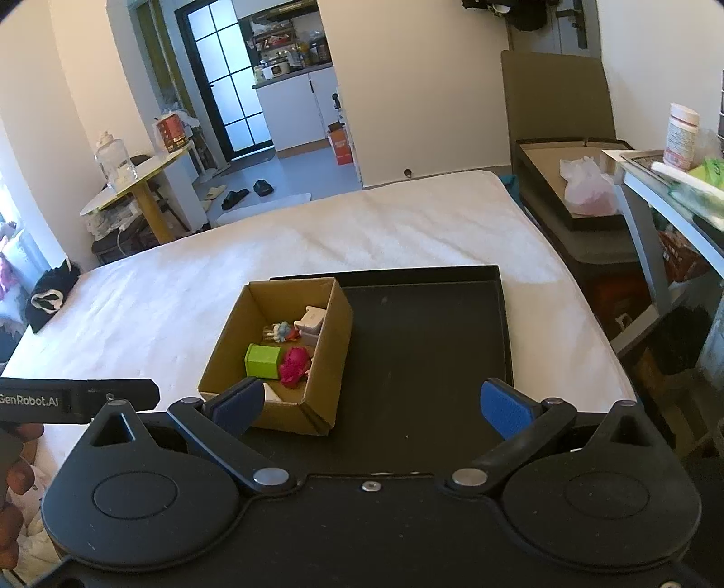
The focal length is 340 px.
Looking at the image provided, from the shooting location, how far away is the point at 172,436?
72 mm

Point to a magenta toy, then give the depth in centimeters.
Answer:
(294,366), 43.2 centimeters

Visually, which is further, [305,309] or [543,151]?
[543,151]

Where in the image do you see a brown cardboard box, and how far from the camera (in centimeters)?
(325, 362), 38.5 centimeters

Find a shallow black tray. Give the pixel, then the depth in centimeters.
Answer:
(421,343), 45.6 centimeters

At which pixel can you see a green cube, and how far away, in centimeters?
(263, 360), 42.8 centimeters

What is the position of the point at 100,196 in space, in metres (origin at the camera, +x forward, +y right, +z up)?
(0.940, -1.037, 0.386)

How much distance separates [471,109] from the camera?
1.451m

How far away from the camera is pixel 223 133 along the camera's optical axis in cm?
282.8

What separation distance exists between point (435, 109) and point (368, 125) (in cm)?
34.0

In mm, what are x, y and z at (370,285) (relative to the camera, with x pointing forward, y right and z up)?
(552, -3, 21)

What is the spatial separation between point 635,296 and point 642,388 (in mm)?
223

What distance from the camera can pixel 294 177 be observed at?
2.278 meters

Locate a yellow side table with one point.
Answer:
[136, 189]

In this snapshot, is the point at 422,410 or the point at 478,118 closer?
the point at 422,410

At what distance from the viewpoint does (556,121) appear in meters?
0.739

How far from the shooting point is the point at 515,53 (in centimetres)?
66.2

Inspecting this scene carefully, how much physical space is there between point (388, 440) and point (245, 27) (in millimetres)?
3304

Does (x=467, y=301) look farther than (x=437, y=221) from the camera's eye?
No

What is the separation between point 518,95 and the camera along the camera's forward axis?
0.716 meters

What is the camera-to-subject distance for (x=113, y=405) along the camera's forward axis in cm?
6.8

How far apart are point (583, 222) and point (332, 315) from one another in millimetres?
517
